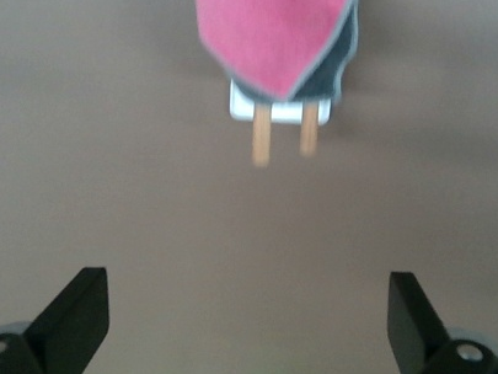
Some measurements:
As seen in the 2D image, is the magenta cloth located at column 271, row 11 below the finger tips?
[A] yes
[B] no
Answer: [B] no
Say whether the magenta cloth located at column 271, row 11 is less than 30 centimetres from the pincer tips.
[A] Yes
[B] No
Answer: [A] Yes
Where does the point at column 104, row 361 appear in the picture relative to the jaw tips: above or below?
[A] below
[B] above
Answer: [A] below
